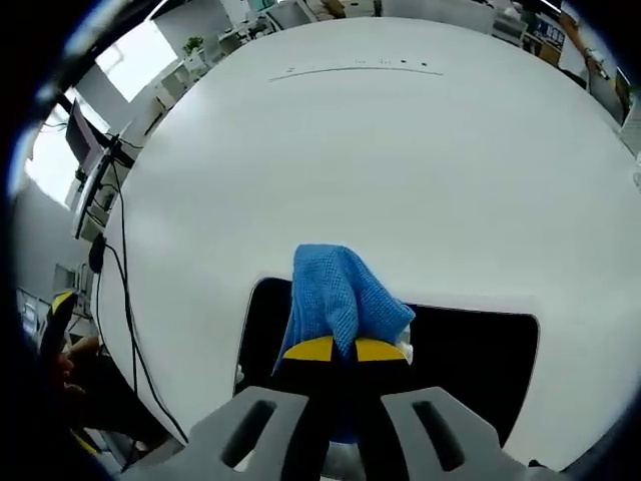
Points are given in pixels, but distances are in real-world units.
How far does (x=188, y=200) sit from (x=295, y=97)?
0.649ft

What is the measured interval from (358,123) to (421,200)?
0.360ft

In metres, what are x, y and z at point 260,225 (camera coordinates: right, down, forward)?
(-0.061, -0.016, 0.175)

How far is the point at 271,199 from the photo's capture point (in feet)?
0.596

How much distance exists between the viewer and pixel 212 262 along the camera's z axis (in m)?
0.175

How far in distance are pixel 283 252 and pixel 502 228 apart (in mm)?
180

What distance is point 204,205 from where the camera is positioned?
20.2 centimetres

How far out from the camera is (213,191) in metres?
0.206

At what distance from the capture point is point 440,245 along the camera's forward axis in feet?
0.453

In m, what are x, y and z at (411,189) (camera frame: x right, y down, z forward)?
(0.064, -0.044, 0.157)

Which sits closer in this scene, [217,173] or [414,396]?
[414,396]

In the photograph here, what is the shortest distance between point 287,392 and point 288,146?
0.212 m

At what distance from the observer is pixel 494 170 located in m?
0.146

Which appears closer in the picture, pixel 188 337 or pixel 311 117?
pixel 188 337

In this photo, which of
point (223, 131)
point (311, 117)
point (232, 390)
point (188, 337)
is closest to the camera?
point (232, 390)

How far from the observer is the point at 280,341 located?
0.136 metres

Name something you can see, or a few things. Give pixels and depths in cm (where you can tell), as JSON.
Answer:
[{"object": "dark rectangular mirror", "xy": [481, 361]}, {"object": "crumpled blue cleaning cloth", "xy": [339, 298], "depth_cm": 10.6}]

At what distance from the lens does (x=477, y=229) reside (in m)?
0.135
